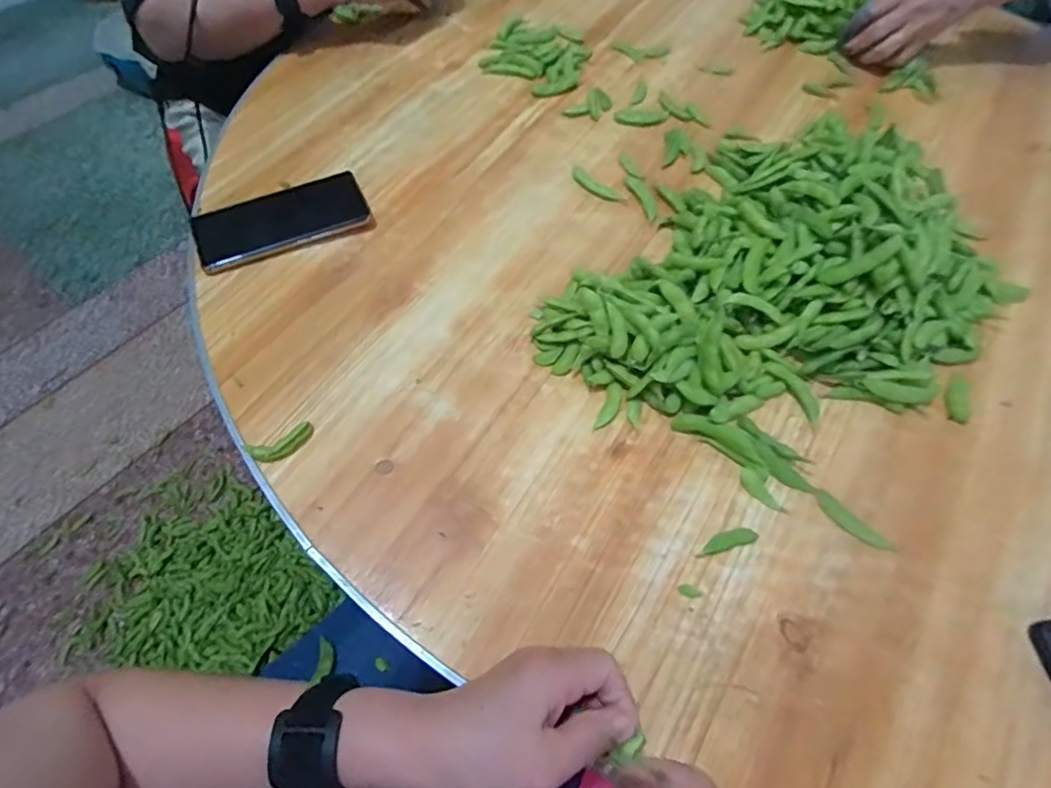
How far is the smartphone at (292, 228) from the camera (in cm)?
53.5
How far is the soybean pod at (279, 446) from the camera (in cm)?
42.7
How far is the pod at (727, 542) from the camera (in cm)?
39.5
